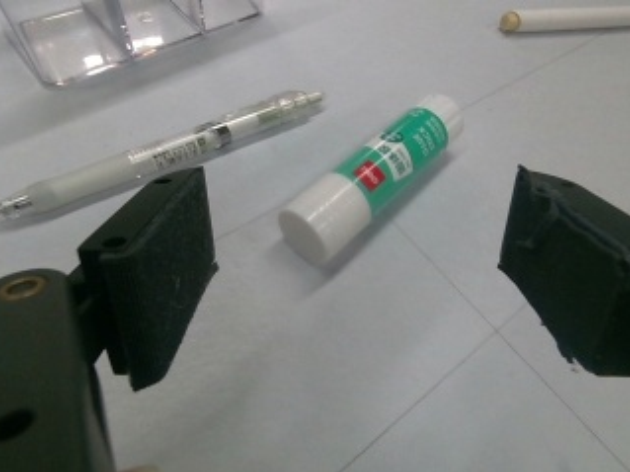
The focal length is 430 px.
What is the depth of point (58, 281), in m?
0.073
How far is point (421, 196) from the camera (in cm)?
19.3
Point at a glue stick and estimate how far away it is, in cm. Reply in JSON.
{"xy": [334, 210], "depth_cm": 15.6}
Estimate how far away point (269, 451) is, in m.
0.132
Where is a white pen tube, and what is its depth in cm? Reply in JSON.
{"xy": [522, 20], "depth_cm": 26.4}
